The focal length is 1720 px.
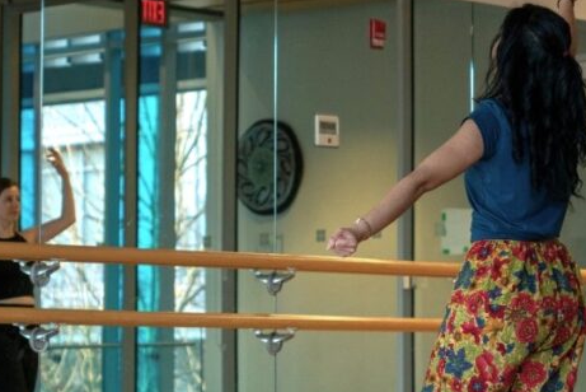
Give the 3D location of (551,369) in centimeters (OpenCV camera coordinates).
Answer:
(58, 39, 389)

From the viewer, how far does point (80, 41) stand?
7.32 meters

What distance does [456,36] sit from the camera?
822cm

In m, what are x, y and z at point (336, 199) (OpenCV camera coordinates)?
(0.21, 0.01, 8.21)

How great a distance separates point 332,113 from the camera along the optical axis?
26.4 feet

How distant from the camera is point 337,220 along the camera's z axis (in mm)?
8316

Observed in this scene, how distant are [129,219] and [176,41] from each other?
2.76 feet

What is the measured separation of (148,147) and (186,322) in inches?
88.7

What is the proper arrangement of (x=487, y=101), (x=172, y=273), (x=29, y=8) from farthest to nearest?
(x=172, y=273) > (x=29, y=8) > (x=487, y=101)

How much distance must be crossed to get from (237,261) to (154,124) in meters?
2.29

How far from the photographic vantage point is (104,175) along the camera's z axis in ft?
25.9

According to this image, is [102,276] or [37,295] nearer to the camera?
[37,295]

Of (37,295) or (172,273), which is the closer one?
(37,295)

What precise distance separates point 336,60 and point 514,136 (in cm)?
415

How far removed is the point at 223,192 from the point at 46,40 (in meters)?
1.29

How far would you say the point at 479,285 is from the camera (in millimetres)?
3832

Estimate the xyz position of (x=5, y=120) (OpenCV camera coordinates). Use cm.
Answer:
(-114, -30, 679)

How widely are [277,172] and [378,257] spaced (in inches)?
36.7

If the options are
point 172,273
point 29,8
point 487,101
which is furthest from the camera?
point 172,273

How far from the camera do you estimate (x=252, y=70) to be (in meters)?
7.75

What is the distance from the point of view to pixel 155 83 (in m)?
8.00

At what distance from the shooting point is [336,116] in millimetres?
8067

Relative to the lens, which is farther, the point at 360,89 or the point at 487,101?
the point at 360,89
